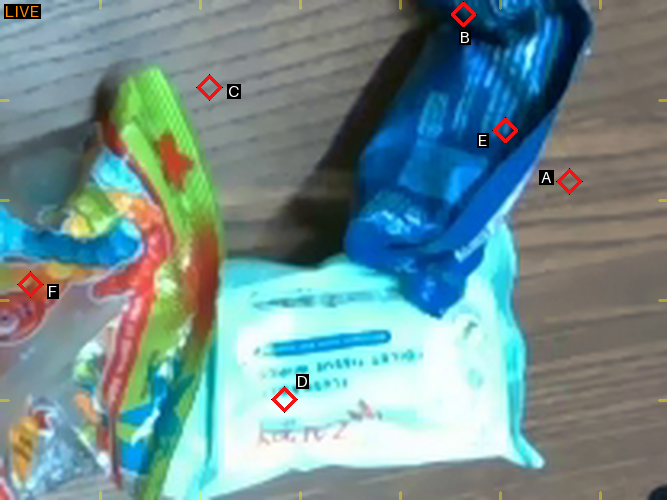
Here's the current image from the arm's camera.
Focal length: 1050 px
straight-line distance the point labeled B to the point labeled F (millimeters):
164
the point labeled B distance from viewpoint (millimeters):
349
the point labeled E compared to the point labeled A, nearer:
point labeled E
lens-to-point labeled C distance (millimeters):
342
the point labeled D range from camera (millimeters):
336
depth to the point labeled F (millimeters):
286
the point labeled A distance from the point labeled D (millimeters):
141
